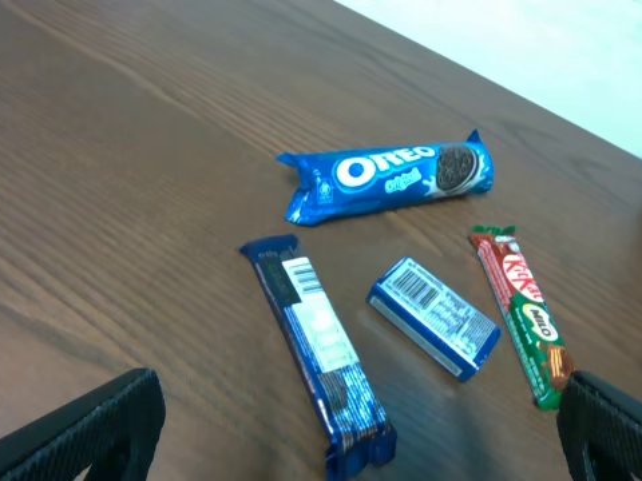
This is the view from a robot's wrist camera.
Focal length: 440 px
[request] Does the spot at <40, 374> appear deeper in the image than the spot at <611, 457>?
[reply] yes
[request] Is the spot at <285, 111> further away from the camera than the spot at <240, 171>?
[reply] yes
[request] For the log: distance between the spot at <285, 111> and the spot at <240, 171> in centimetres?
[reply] 9.6 cm
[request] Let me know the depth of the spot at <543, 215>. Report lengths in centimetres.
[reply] 38.2 cm
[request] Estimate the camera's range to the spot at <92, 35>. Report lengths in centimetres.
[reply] 39.8 cm
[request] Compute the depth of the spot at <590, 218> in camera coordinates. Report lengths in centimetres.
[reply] 40.0 cm
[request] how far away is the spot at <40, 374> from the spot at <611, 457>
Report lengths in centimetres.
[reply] 22.6 cm
